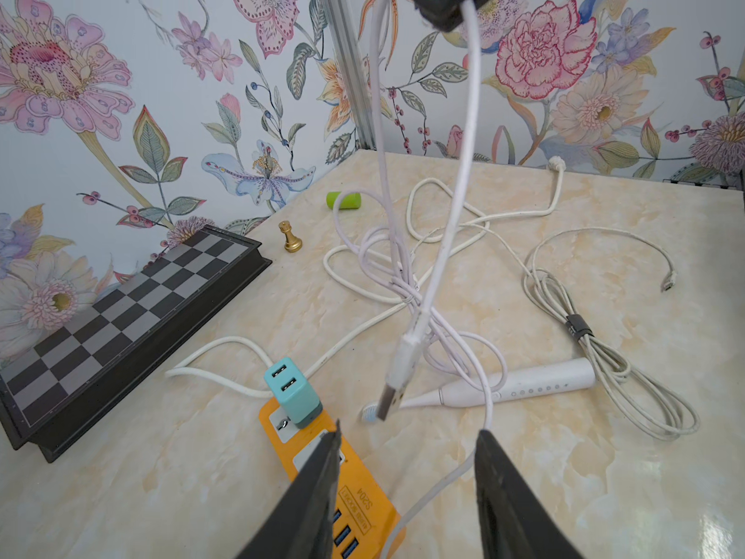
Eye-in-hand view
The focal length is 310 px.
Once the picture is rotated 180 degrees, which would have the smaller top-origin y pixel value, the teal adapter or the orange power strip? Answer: the orange power strip
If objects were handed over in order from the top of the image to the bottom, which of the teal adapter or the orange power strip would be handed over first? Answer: the teal adapter
